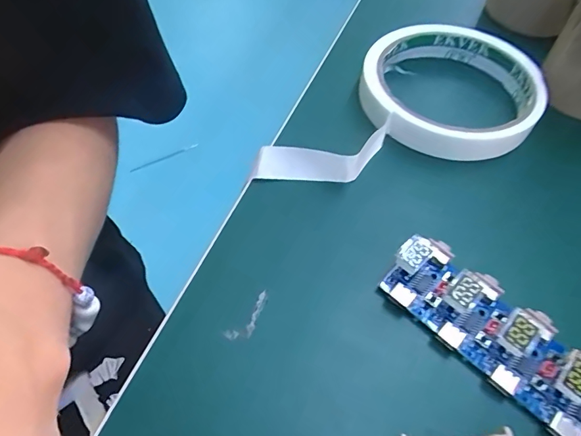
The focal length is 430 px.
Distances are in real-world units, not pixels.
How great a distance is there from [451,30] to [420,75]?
0.029 metres

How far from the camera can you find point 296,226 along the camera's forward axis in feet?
0.630

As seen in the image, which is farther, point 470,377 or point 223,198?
point 223,198

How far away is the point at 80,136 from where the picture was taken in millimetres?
232

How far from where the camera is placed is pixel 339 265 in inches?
7.25

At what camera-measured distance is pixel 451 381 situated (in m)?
0.157

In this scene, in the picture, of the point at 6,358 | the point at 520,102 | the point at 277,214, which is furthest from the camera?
the point at 520,102

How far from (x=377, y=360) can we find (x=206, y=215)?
2.137 metres

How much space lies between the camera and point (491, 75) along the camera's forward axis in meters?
0.254

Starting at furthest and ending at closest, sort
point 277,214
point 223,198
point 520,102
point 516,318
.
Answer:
1. point 223,198
2. point 520,102
3. point 277,214
4. point 516,318

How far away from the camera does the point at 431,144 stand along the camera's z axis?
208 mm

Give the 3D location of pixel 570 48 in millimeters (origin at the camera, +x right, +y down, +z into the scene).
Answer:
(142, -86, 220)

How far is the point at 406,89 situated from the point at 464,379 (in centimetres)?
17.5

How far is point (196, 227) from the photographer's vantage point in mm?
2232

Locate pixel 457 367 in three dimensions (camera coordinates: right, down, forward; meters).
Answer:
(0.061, 0.055, 0.159)

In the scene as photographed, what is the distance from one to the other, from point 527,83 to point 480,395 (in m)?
0.164

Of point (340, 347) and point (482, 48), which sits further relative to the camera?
point (482, 48)

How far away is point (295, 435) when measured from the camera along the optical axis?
150 millimetres

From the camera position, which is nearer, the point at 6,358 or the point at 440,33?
the point at 6,358

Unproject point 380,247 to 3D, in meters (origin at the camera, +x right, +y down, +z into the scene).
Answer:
(0.039, 0.013, 0.187)

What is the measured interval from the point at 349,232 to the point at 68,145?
5.83 inches

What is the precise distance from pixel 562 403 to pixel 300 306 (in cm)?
9.6

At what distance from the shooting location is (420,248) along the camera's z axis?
0.168 meters
